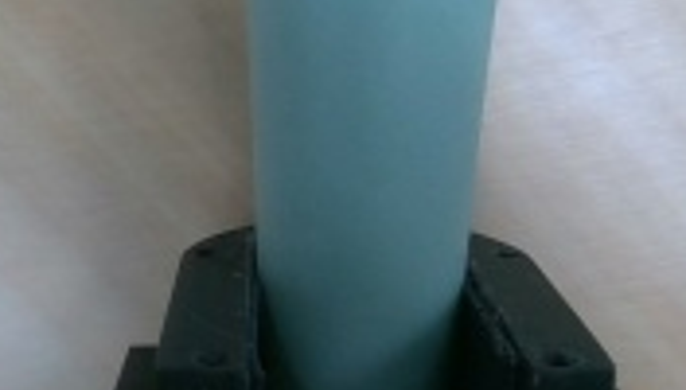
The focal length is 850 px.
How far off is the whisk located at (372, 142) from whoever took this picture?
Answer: 6.9 cm.
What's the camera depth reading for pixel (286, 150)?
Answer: 7.3 cm.
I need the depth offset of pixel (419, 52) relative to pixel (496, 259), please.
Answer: -2.8 cm.
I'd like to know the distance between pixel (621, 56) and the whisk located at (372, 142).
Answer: 4.4 cm.
